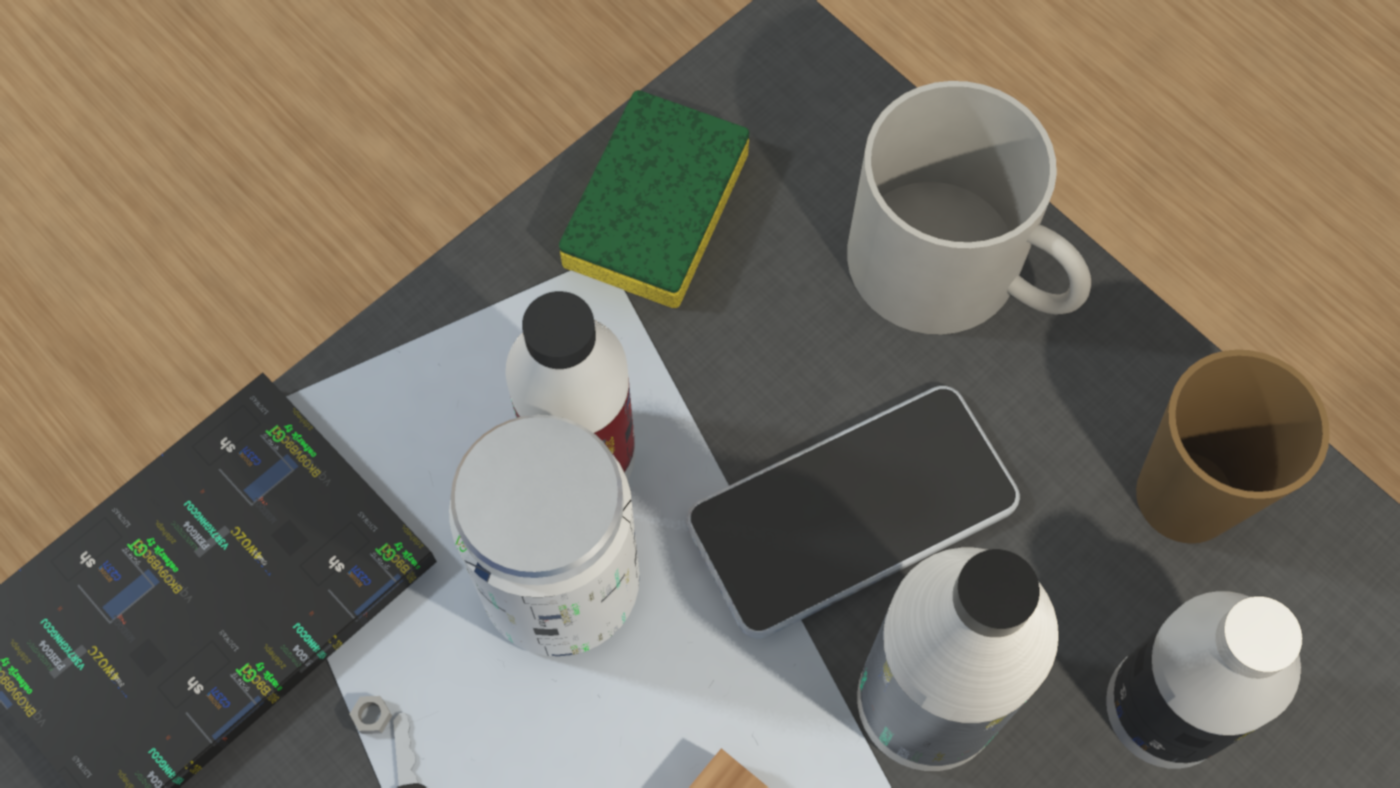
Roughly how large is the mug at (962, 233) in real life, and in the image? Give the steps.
Real size ≈ 12.6 cm
Edges: (936, 83), (978, 324)
Size in pixels = √((978 − 936)² + (324 − 83)²) = 245 px
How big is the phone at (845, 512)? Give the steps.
Real size ≈ 15.3 cm
Edges: (713, 578), (988, 441)
Size in pixels = √((988 − 713)² + (578 − 441)²) = 307 px
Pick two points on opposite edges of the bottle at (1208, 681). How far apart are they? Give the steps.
Real size ≈ 5.6 cm
Edges: (1169, 617), (1242, 736)
Size in pixels = √((1242 − 1169)² + (736 − 617)²) = 140 px
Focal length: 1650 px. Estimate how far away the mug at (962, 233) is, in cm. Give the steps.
Distance = focal length × real size / size in pixels = 1650 × 12.6 / 245 = 84.9 cm
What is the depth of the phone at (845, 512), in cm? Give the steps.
Distance = focal length × real size / size in pixels = 1650 × 15.3 / 307 = 82.2 cm
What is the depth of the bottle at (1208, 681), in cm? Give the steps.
Distance = focal length × real size / size in pixels = 1650 × 5.6 / 140 = 66.0 cm
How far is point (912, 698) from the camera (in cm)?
66.1
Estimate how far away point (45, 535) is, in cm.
147.1
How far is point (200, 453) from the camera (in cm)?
80.7
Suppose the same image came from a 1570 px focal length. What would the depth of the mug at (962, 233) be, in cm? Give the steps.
Distance = focal length × real size / size in pixels = 1570 × 12.6 / 245 = 80.7 cm
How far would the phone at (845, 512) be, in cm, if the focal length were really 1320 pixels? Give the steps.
Distance = focal length × real size / size in pixels = 1320 × 15.3 / 307 = 65.8 cm
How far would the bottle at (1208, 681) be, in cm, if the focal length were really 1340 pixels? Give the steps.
Distance = focal length × real size / size in pixels = 1340 × 5.6 / 140 = 53.6 cm
